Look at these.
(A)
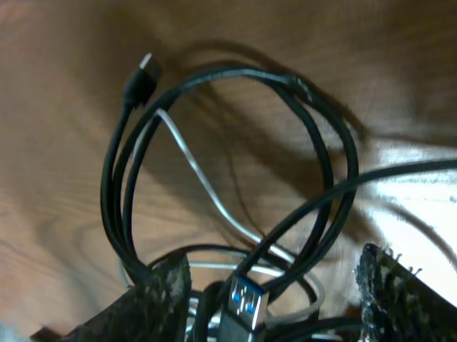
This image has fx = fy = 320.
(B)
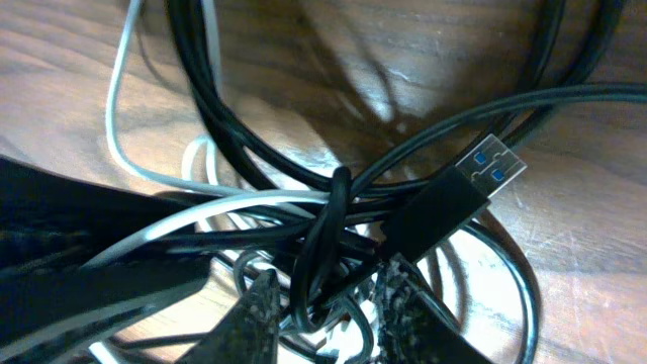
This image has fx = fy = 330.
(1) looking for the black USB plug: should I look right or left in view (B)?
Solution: Right
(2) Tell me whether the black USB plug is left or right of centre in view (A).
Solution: Left
